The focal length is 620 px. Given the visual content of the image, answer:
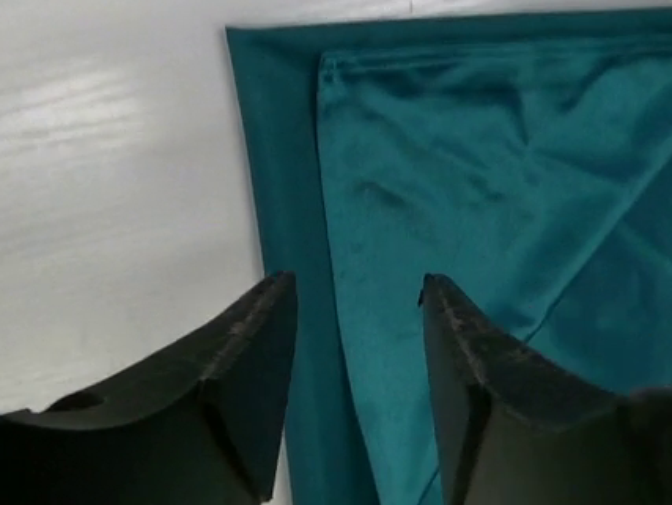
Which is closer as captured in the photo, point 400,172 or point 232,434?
point 232,434

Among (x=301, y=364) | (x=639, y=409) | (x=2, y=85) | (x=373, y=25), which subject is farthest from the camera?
(x=301, y=364)

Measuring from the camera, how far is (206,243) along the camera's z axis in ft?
0.787

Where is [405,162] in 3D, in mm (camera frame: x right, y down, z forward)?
(28, -37, 248)

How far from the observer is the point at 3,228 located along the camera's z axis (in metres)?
0.223

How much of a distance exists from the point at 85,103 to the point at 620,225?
0.233m

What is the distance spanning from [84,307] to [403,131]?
139 mm

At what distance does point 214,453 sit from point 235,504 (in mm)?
15

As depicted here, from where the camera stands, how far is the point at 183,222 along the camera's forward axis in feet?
0.774

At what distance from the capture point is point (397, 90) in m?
0.240

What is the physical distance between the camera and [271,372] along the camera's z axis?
0.389 ft

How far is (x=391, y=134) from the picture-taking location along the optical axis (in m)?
0.244

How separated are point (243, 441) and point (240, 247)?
152mm

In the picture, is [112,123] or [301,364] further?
[301,364]

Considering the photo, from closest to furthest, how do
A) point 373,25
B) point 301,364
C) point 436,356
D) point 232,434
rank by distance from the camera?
point 232,434 → point 436,356 → point 373,25 → point 301,364

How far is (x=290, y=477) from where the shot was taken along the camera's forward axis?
26.9 cm

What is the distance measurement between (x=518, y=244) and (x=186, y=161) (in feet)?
0.477

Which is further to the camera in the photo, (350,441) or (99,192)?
(350,441)

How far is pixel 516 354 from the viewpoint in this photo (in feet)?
0.301

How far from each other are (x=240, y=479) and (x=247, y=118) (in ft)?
0.524

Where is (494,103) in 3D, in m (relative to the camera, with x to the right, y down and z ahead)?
(0.067, -0.063, 0.250)

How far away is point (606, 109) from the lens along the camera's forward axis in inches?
10.33

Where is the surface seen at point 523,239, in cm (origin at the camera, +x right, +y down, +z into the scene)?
(8.4, -0.6, 27.0)
